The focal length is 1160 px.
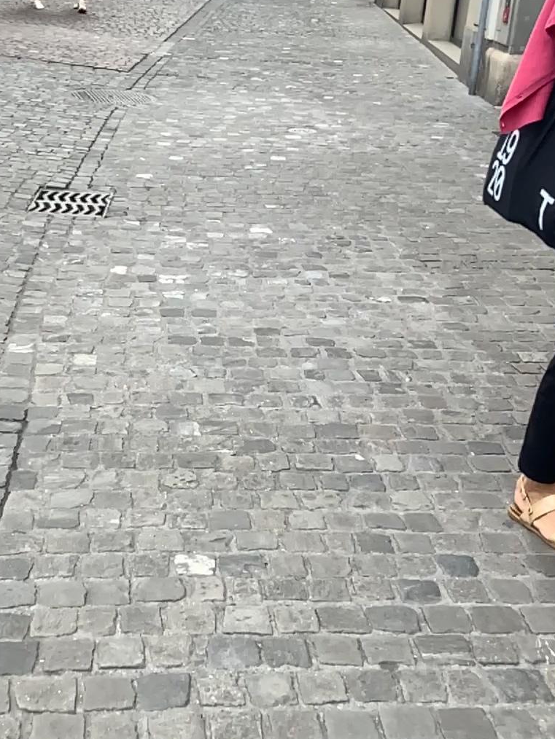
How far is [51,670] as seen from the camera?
7.02ft

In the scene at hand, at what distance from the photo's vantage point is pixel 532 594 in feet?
8.22

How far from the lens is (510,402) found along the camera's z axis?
11.7 ft

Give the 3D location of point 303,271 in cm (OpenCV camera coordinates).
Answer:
(10, -39, 466)

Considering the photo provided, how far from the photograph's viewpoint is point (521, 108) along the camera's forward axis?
8.01 ft

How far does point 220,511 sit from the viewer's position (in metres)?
2.78

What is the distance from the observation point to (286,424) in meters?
3.28

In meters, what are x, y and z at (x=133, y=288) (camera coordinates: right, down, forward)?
(-0.54, -0.31, 4.36)

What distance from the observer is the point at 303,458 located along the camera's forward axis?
3.09m

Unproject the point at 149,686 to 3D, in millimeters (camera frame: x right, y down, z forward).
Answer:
(-233, 578, 2117)

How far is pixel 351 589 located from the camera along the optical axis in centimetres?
249

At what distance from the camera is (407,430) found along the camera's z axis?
330cm
